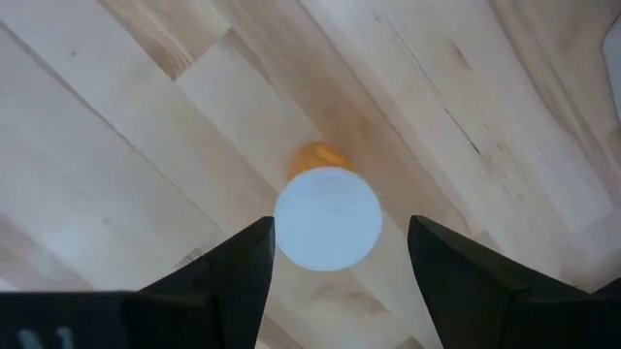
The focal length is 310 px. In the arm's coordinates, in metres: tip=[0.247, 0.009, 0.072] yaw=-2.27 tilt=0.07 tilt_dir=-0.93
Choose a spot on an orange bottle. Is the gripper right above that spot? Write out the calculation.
Orange bottle: pixel (328, 215)
Spot straight below the gripper: (342, 219)
Gap right in the image: about -0.005 m
Gap up in the image: about 0.001 m
Image right, in the arm's axes = (cos(yaw), sin(yaw)) = (cos(-2.27), sin(-2.27)) = (-0.644, -0.765)
Image up, in the arm's axes = (-sin(yaw), cos(yaw)) = (0.765, -0.644)
Move = gap right * image right + gap up * image up = -0.005 * (-0.644, -0.765) + 0.001 * (0.765, -0.644) = (0.004, 0.003) m
Target = tip + move = (0.247, 0.009) + (0.004, 0.003) = (0.251, 0.012) m
Length of the move = sqrt(0.004^2 + 0.003^2) = 0.005 m
Lined up (within 0.02 m)? 0.005 < 0.02, so yes
